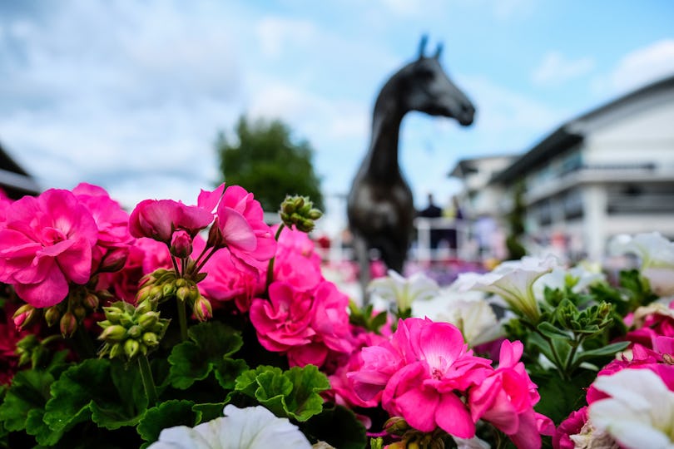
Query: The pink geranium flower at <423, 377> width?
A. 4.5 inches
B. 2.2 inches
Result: B.
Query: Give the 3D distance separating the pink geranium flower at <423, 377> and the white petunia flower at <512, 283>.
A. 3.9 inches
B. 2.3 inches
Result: A.
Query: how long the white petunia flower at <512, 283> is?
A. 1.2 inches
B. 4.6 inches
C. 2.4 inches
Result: C.
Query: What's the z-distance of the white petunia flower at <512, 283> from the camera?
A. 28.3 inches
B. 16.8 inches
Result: B.
